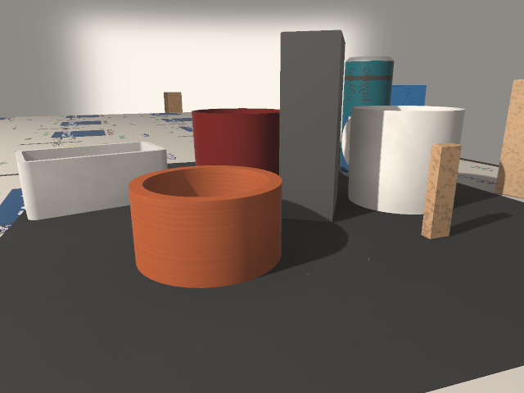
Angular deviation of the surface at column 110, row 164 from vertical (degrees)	0
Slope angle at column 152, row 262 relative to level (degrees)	90
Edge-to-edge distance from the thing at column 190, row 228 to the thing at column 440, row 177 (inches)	4.1
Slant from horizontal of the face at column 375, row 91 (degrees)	90
